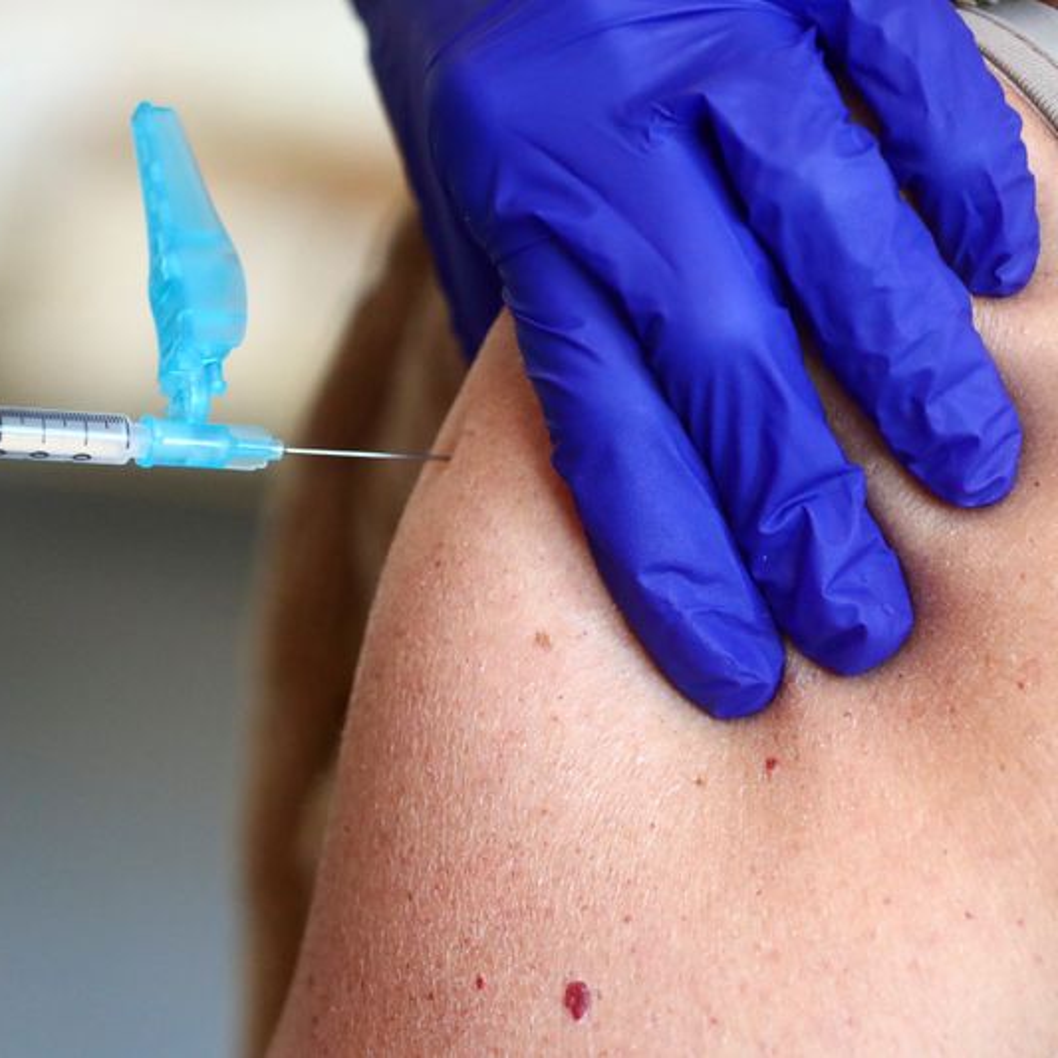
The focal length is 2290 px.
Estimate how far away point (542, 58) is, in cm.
28.6
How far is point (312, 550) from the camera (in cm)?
38.4
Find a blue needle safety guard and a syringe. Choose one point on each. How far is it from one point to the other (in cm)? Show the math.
Blue needle safety guard: at (191, 306), depth: about 28.5 cm
Syringe: at (0, 429), depth: about 29.4 cm
Difference across the image: about 2.9 cm
Depth difference = 29.4 - 28.5 = 0.9 cm
Distance = sqrt(difference across the image^2 + depth difference^2) = sqrt(2.9^2 + 0.9^2) = 3.0 cm
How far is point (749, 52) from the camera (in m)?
0.28
